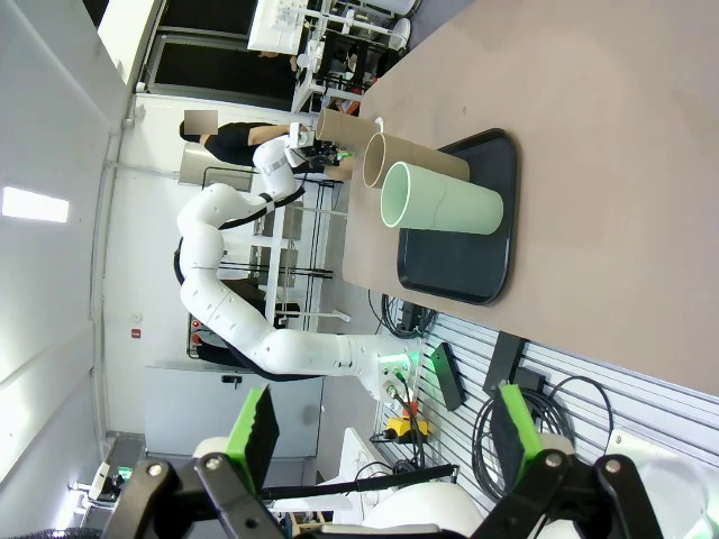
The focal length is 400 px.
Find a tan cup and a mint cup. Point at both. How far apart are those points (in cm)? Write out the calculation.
Tan cup: at (388, 151), depth ≈ 55.7 cm
Mint cup: at (422, 199), depth ≈ 48.3 cm
Gap across the image ≈ 9.4 cm
Depth gap = 55.7 - 48.3 = 7.4 cm
Total distance = √(gap across the image² + depth gap²) = √(9.4² + 7.4²) = 12.0 cm
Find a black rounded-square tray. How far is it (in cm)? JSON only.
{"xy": [461, 266], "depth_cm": 63.7}
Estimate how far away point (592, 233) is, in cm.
39.5
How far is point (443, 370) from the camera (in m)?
0.896
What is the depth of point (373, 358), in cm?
102.8
